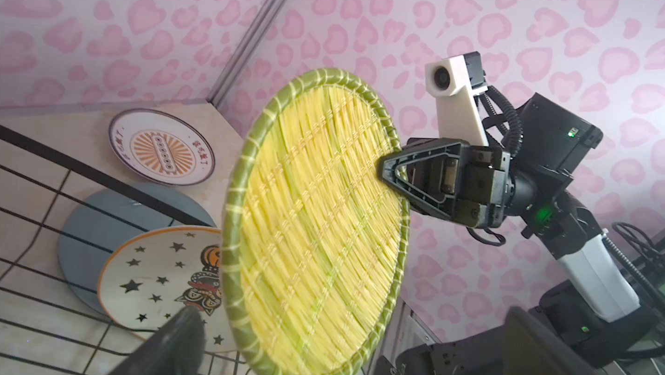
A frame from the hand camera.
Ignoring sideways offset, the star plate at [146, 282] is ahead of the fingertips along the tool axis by 20.2 centimetres.
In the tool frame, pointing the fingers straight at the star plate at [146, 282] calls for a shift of 23.4 centimetres left and 21.0 centimetres down.
